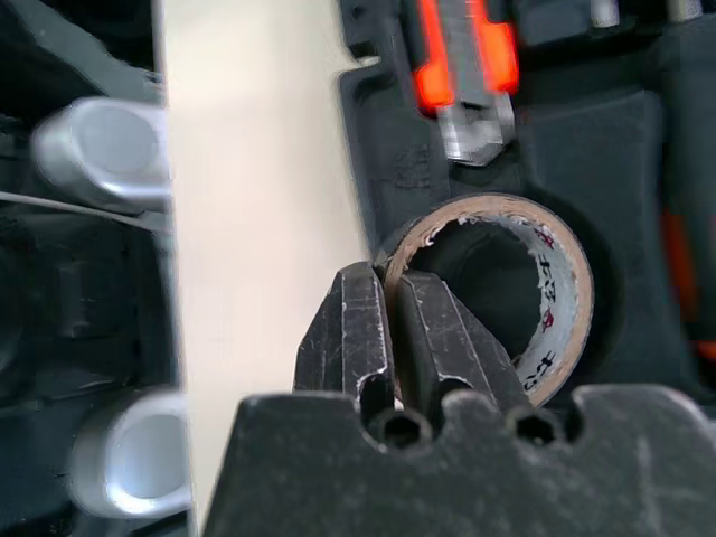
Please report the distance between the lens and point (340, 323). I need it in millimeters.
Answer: 72mm.
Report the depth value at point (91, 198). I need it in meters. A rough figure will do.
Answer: 0.37m.
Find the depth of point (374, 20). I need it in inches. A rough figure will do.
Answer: 5in.
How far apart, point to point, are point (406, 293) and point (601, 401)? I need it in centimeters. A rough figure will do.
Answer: 4cm.
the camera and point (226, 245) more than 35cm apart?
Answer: No.
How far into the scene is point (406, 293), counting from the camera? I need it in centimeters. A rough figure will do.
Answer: 8cm.
